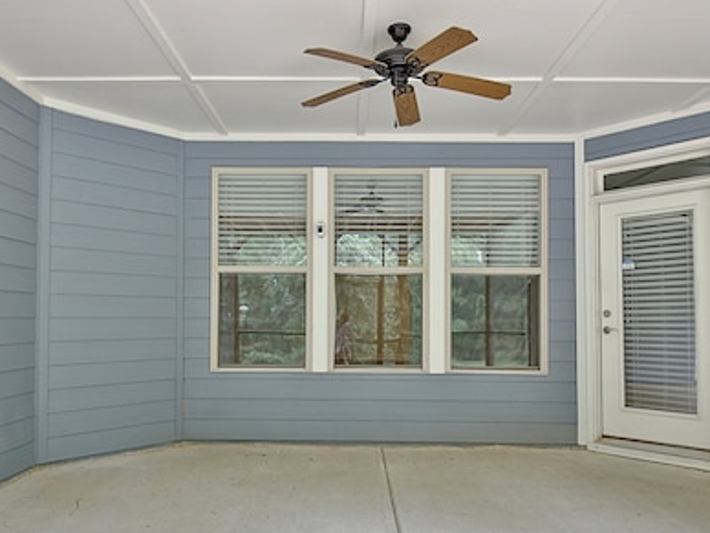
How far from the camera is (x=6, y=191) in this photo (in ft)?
10.8

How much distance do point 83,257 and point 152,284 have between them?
529 millimetres

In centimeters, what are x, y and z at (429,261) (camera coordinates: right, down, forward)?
(59, -3, 432)

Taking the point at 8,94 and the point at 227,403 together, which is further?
the point at 227,403

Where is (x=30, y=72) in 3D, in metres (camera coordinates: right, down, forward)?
(-2.00, -1.18, 3.33)

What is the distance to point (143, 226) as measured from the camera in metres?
4.07

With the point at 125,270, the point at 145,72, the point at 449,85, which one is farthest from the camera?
the point at 125,270

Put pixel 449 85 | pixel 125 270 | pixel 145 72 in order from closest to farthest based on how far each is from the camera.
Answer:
1. pixel 449 85
2. pixel 145 72
3. pixel 125 270

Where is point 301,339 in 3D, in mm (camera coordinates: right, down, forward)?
(-446, 604, 4332)

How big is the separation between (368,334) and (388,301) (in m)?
0.31

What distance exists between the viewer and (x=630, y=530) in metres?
2.54

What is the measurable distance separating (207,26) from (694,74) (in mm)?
2877

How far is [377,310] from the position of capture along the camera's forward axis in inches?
172

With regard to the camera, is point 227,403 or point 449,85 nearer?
point 449,85

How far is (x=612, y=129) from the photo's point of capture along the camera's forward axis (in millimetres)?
4215

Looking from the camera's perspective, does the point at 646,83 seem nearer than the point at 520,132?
Yes

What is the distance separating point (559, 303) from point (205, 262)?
9.30 feet

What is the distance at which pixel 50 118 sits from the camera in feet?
12.2

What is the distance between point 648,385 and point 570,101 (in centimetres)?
213

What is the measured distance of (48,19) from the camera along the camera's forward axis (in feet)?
9.03

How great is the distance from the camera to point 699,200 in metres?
3.85

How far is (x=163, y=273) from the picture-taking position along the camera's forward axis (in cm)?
414

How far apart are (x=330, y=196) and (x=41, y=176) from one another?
2065 millimetres
